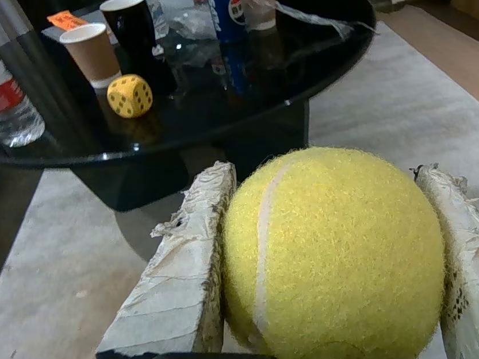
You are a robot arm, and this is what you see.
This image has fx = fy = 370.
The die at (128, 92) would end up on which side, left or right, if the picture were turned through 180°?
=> right
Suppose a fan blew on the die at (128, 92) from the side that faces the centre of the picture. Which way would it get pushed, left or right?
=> left
